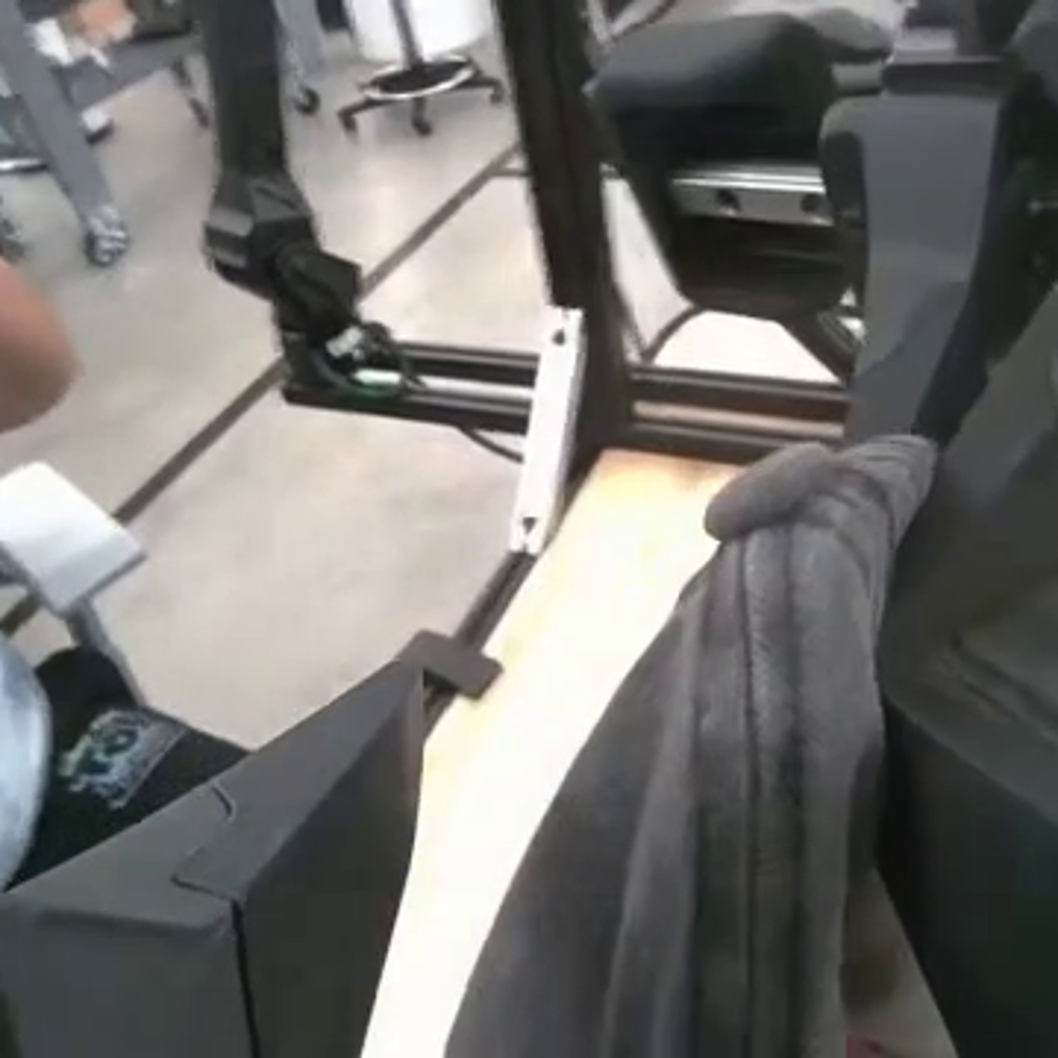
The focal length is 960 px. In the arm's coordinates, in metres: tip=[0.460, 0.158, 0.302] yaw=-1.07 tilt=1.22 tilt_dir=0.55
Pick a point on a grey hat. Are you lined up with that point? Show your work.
Grey hat: pixel (733, 739)
Where the gripper would land if it went straight down: (635, 695)
Gap right in the picture ≈ 0.010 m
Gap up in the picture ≈ -0.013 m
Picture right, in the arm's axes = (cos(yaw), sin(yaw)) = (cos(-1.07), sin(-1.07)) = (0.480, -0.877)
Picture up, in the arm's axes = (-sin(yaw), cos(yaw)) = (0.877, 0.480)
Move = gap right × picture right + gap up × picture up = 0.010 × (0.480, -0.877) + (-0.013) × (0.877, 0.480) = (-0.007, -0.015) m
Target = tip + move = (0.460, 0.158) + (-0.007, -0.015) = (0.453, 0.143) m
Length of the move = √((-0.007)² + (-0.015)²) = 0.017 m
Lined up (within 0.02 m)? 0.017 < 0.02, so yes
